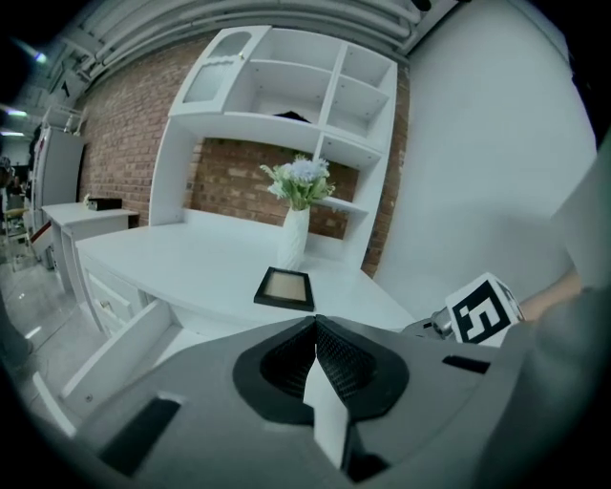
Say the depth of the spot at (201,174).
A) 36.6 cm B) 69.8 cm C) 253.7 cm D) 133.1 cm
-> B
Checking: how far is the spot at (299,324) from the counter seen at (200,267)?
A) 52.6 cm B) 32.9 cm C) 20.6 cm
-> B
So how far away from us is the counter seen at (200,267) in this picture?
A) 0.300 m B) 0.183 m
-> A
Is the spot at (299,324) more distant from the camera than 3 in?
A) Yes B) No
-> A
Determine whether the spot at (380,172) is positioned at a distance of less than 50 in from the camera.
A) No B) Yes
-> B
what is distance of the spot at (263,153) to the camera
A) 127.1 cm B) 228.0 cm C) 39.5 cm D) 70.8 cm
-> D
